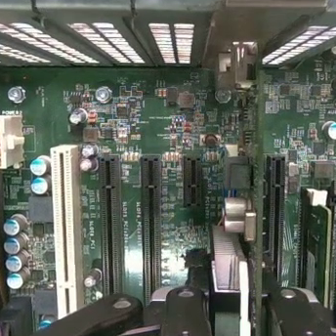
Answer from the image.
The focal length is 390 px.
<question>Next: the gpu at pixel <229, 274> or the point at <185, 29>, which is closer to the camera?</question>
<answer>point at <185, 29></answer>
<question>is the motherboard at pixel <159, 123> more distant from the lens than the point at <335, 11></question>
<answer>Yes.</answer>
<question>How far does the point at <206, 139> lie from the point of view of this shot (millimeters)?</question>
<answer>190</answer>
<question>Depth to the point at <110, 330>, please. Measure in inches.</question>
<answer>3.8</answer>
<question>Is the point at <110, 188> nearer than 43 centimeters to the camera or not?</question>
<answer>Yes.</answer>
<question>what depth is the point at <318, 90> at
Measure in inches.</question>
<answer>7.3</answer>
